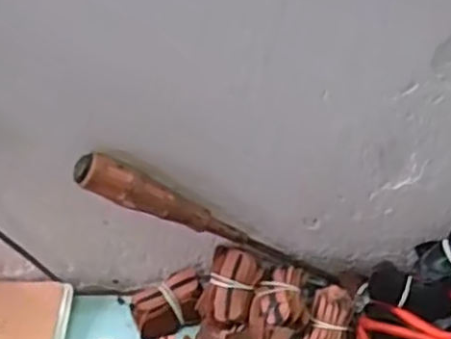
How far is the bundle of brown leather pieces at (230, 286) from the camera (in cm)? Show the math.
Edge pixels: (243, 250), (217, 327)
True size across the line of sight: about 7.7 cm
Size in the image = sqrt((243 - 217)^2 + (327 - 250)^2) = 81 px
Focal length: about 710 px
Depth = focal length * true size / size in the image = 710 * 7.7 / 81 = 67.5 cm
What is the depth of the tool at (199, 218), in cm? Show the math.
Edge pixels: (76, 161), (334, 282)
True size across the line of sight: about 25.7 cm
Size in the image = sqrt((334 - 76)^2 + (282 - 161)^2) = 285 px
Depth = focal length * true size / size in the image = 710 * 25.7 / 285 = 64.0 cm
